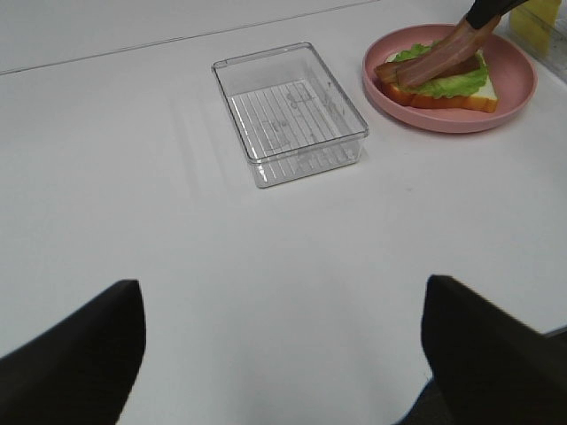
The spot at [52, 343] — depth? About 8.4 cm
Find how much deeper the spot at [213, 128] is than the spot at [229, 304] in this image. About 15.5 cm
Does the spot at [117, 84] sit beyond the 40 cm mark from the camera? Yes
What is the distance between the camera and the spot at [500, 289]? About 38.7 cm
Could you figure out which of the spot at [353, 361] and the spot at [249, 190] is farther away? The spot at [249, 190]
